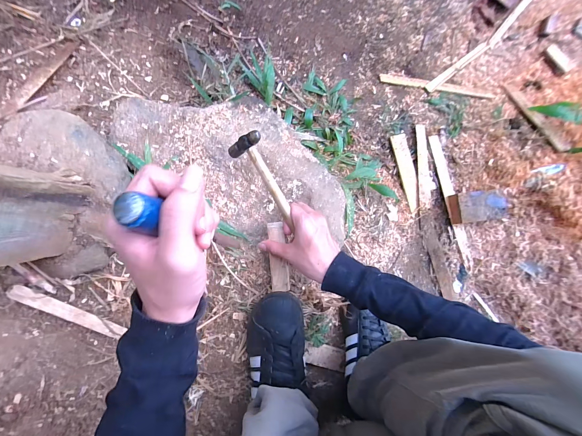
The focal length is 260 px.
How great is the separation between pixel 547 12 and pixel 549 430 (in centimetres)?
149.5

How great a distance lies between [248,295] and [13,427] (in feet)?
1.19

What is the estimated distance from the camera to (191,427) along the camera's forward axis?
1.477 feet

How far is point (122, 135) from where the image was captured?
0.40 metres

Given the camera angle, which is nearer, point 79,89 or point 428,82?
point 79,89

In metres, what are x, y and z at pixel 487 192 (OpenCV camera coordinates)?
(0.565, -0.074, 0.741)

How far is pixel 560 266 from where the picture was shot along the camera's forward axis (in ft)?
2.23

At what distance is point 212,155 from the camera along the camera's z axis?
42.5 cm

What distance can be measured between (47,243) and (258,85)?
507 millimetres

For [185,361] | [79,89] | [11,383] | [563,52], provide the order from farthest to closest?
[563,52] → [79,89] → [11,383] → [185,361]

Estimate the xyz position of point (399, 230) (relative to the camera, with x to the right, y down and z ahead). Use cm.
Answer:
(29.2, 3.3, 69.3)

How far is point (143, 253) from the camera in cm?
17.4

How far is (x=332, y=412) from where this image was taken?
546 mm

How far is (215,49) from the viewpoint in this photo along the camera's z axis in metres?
0.59

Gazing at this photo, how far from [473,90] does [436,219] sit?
1.526 feet

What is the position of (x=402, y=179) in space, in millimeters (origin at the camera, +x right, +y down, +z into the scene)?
(315, -110, 730)

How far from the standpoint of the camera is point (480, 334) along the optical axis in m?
0.28

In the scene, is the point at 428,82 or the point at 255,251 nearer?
the point at 255,251

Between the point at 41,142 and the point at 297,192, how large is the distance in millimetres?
355

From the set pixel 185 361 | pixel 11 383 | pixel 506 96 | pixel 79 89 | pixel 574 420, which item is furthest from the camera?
pixel 506 96

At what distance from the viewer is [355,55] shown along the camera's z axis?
76.0cm

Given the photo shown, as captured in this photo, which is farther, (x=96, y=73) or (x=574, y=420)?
(x=96, y=73)

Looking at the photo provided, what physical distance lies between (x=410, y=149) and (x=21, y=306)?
883 millimetres
